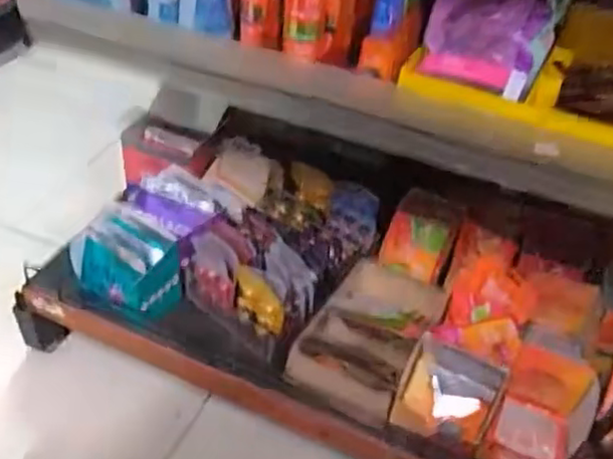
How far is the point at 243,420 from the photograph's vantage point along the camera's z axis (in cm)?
95.2

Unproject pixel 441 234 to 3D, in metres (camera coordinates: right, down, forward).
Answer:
(0.190, 0.008, 0.988)

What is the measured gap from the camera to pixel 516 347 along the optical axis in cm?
82.0

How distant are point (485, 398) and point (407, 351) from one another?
0.342ft

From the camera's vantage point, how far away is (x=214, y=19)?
723mm

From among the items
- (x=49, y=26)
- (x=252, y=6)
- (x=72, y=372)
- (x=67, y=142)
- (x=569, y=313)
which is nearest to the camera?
(x=252, y=6)

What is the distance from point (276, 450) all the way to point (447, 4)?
1.966 feet

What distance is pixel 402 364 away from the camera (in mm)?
824

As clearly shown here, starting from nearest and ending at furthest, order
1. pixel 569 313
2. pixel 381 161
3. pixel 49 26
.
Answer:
pixel 49 26 → pixel 569 313 → pixel 381 161

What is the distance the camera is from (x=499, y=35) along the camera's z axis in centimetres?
65.8

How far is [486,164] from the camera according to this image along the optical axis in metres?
0.67

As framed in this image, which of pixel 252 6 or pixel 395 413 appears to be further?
pixel 395 413

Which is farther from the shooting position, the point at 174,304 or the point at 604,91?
the point at 174,304

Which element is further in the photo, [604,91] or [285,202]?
[285,202]

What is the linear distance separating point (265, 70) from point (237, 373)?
0.37m

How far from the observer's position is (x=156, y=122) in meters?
1.12

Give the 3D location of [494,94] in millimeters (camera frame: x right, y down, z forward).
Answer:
(163, -116, 622)

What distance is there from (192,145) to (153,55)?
1.177 feet

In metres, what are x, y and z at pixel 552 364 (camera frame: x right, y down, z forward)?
(0.281, 0.155, 0.799)

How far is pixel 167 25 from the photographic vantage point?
2.360ft

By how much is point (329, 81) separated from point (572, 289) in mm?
460

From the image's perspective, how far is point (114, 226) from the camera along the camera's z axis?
90.7 centimetres

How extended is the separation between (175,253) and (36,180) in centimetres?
61.1
